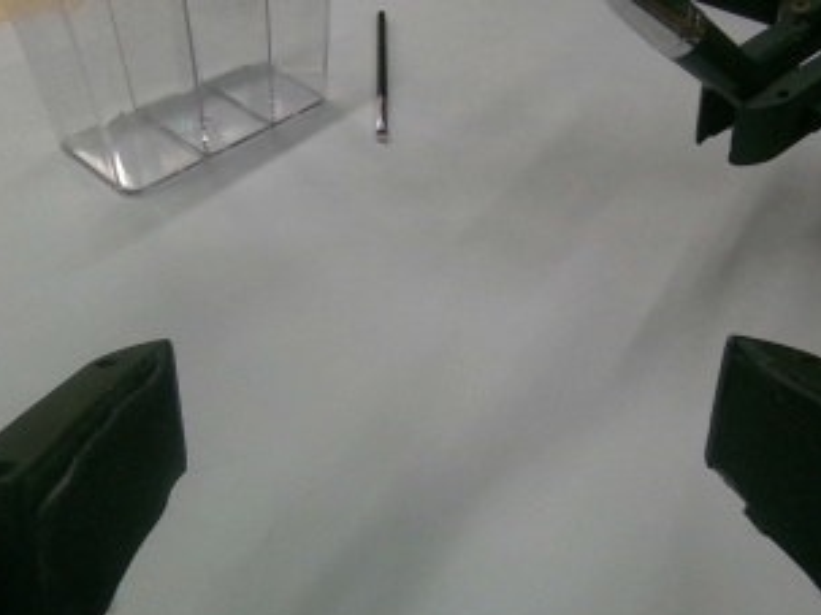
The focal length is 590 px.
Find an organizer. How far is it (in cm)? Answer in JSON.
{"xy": [169, 74], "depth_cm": 23.4}
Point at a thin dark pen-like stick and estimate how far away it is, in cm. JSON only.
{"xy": [380, 96], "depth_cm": 32.3}
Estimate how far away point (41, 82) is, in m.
0.243
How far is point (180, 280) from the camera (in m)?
0.227
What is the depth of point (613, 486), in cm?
18.8
